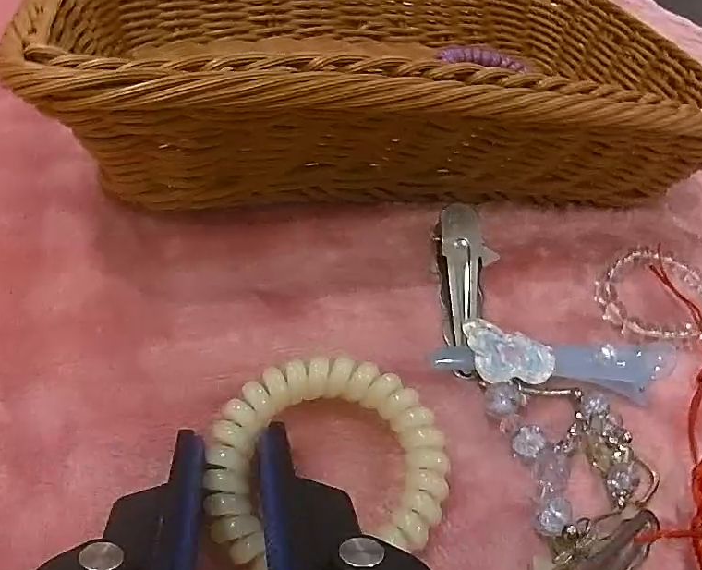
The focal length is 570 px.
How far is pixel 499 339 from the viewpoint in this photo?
15.4cm

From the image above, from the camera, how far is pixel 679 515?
0.429ft

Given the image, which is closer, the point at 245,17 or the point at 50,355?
the point at 50,355

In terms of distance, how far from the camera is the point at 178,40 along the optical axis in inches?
10.07

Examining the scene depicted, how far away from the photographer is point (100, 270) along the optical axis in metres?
0.153

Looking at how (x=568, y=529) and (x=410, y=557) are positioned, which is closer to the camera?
(x=410, y=557)

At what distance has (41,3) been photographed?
148mm

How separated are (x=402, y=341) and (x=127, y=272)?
80 millimetres

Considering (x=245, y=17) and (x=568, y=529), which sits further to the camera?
(x=245, y=17)

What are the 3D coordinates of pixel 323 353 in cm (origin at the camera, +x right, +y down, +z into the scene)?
(-0.7, 1.8, 14.7)

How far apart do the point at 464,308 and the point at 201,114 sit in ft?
0.297

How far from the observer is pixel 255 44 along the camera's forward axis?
0.264 m

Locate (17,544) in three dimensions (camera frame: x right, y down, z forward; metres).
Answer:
(-0.067, 0.055, 0.094)

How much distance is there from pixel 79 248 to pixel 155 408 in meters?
0.063

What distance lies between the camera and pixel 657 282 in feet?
0.650

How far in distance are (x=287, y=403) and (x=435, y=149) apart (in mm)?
91

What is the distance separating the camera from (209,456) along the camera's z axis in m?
0.113
